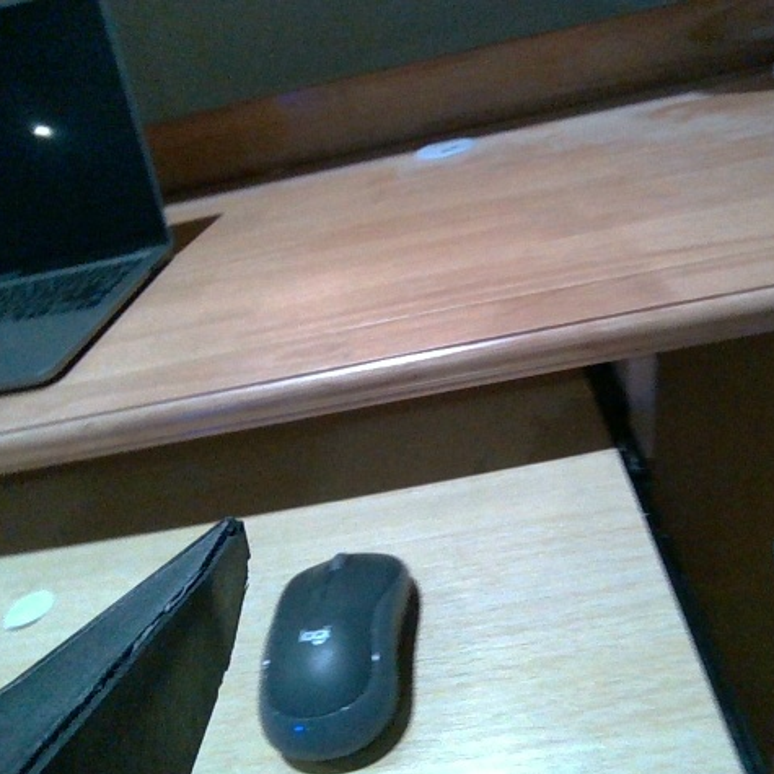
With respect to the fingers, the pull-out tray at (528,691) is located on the right.
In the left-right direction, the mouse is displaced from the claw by 5.0 centimetres to the left.
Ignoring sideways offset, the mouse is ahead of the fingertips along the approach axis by 7.9 centimetres.
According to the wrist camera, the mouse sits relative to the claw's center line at 12.8 centimetres down.
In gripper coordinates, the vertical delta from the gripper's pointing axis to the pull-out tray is 14.6 centimetres down.
